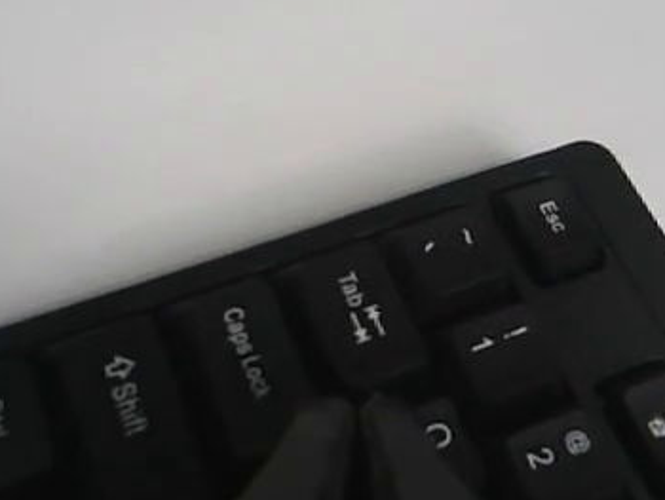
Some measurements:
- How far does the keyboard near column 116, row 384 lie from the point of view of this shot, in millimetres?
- 138 mm, roughly.
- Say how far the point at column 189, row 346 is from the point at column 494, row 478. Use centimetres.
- I get 5.0 cm.
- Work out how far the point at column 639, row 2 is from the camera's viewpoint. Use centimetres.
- The camera is 20.9 cm from the point at column 639, row 2.
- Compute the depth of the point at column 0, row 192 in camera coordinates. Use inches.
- Roughly 6.8 in from the viewpoint.
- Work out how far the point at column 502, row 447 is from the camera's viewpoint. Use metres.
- I'd say 0.138 m.
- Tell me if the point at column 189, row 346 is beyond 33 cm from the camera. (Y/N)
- N
